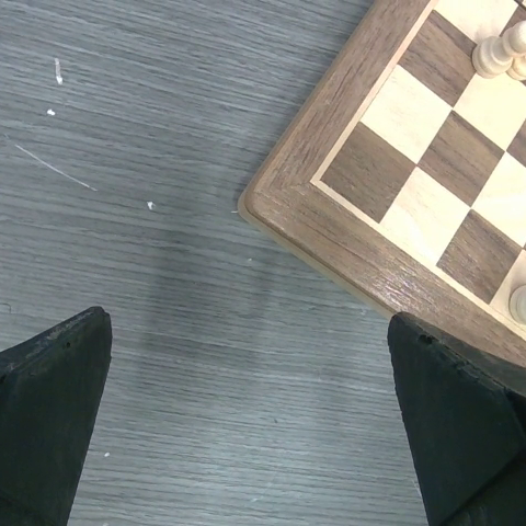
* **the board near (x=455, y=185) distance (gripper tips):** 4.5 inches.
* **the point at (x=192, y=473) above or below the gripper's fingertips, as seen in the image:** Below.
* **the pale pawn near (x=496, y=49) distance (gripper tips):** 6.0 inches.
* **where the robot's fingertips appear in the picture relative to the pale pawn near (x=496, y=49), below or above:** Below.
